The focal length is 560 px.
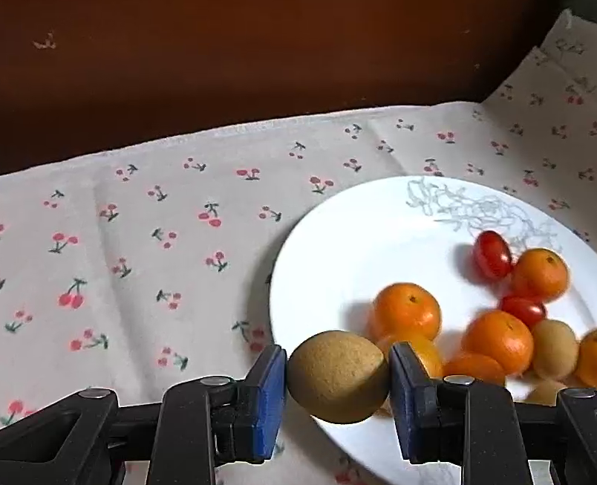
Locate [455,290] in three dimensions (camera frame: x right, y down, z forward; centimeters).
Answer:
(8.2, 2.6, 28.1)

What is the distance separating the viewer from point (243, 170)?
328 mm

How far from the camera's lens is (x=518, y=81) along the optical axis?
39.8 cm

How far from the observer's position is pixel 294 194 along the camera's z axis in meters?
0.321

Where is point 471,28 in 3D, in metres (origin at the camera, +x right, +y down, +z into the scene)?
(0.128, -0.161, 0.380)

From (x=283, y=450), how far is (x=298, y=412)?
0.75 inches

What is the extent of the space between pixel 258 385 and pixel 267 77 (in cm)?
28.2

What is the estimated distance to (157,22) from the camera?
30.7 cm

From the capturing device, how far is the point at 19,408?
20.7 centimetres

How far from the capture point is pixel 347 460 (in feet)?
0.697

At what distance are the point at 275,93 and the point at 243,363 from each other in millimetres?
205

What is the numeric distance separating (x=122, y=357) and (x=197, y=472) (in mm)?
172

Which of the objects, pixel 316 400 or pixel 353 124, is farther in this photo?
pixel 353 124

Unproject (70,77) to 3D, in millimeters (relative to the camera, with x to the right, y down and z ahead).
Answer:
(-143, -100, 312)

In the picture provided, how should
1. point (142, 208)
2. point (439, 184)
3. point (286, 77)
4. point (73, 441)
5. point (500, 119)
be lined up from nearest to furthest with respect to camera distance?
point (73, 441)
point (142, 208)
point (439, 184)
point (286, 77)
point (500, 119)

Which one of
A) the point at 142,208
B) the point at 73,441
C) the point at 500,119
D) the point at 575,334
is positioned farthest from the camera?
the point at 500,119

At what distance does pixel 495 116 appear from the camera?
412 mm

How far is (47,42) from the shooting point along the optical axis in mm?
290

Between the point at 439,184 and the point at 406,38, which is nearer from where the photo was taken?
the point at 439,184

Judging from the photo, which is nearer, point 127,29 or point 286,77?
point 127,29

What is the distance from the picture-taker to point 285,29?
1.111 ft

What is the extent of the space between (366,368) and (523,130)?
0.330 meters

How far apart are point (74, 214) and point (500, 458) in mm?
264
